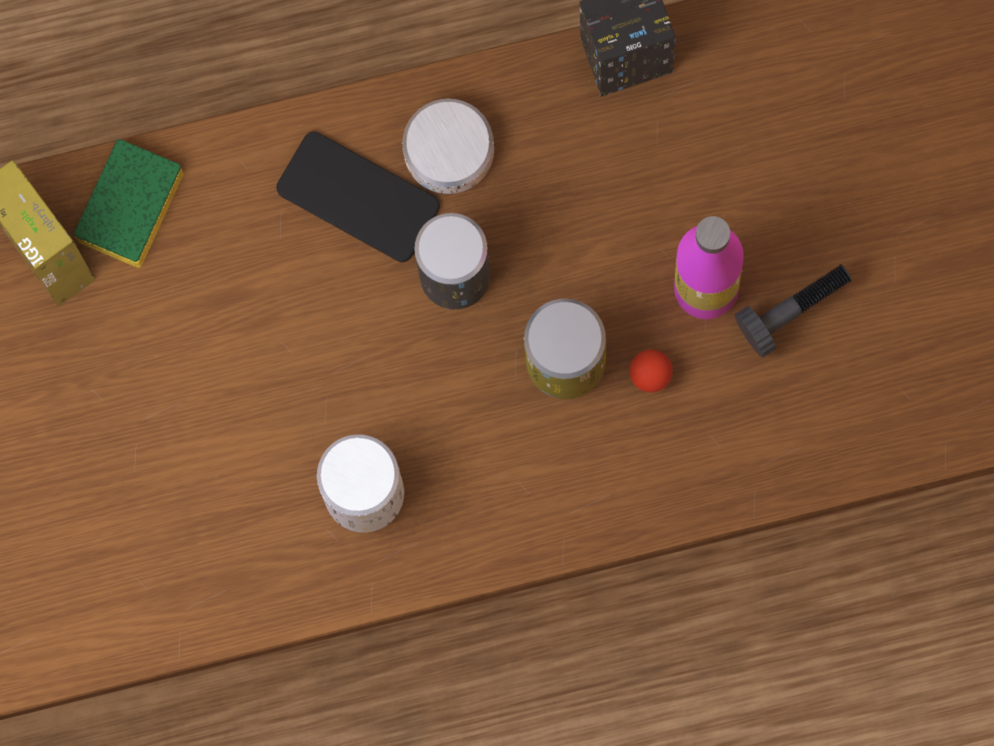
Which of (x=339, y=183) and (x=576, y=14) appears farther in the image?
(x=576, y=14)

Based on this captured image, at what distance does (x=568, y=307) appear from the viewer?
12.414ft

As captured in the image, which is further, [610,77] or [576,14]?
[576,14]

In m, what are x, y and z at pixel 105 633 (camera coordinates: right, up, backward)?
(-0.361, -0.240, -3.849)

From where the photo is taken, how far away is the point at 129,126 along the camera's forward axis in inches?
186.04

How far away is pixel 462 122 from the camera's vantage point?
3.896m

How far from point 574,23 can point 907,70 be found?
2.839 ft

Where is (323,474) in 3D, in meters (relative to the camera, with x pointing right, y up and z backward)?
(-0.156, -0.091, -3.760)

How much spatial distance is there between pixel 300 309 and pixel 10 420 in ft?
0.947

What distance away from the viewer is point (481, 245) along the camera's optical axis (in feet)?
12.415

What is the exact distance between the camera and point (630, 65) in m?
3.859

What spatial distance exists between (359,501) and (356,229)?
29.2 cm

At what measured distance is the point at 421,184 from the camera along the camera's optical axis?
3.915 m

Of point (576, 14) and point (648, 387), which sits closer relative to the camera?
point (648, 387)

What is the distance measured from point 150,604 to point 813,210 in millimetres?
717

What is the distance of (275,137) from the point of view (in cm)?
393.4

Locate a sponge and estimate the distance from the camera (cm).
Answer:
(128,203), 389.1 cm

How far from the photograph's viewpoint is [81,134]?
186.03 inches
